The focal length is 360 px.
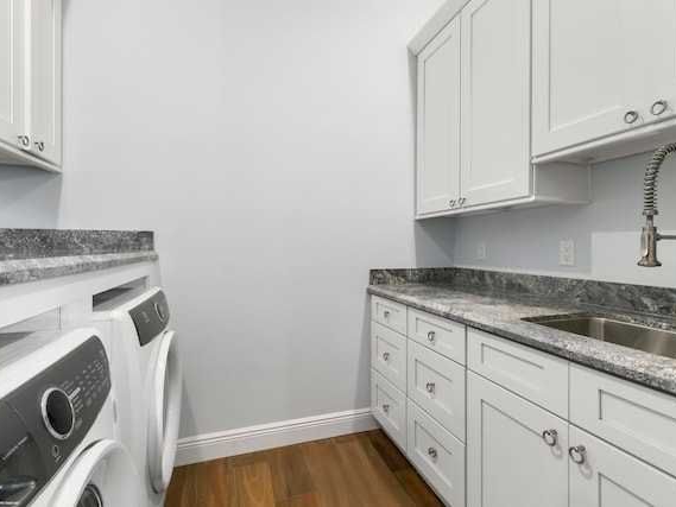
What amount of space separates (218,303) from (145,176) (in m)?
0.72

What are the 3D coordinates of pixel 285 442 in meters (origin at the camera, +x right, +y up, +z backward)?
(-0.28, -1.04, -1.98)

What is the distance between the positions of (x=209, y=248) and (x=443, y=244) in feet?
4.57

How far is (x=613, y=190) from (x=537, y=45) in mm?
618

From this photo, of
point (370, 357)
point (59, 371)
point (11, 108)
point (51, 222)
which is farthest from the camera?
point (370, 357)

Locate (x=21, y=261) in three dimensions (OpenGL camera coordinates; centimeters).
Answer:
(-55, -1, -64)

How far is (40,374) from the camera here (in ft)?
1.60

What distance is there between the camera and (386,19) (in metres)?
2.11

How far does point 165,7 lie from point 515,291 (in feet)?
7.40

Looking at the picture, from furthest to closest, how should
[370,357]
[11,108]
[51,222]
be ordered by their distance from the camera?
[370,357] > [51,222] > [11,108]

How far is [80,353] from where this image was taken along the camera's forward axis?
1.99ft

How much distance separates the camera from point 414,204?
2191mm

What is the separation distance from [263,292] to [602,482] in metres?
1.56

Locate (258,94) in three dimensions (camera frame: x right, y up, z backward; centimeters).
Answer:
(-42, 85, -193)

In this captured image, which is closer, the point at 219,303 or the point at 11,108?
the point at 11,108

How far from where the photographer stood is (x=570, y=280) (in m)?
1.50

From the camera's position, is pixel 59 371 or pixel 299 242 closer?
pixel 59 371

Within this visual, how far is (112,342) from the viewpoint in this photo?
875 mm

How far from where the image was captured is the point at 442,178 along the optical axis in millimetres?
1907

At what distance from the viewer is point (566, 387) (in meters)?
0.87

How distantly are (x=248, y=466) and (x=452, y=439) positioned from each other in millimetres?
1059

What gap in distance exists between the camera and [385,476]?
169cm
